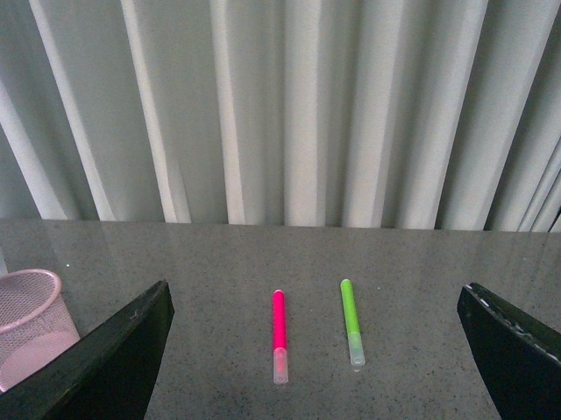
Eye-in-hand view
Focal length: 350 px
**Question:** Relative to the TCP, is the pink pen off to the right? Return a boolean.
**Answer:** false

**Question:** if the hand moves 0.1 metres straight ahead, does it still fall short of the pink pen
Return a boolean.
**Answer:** true

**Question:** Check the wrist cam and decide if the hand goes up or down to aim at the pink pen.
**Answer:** down

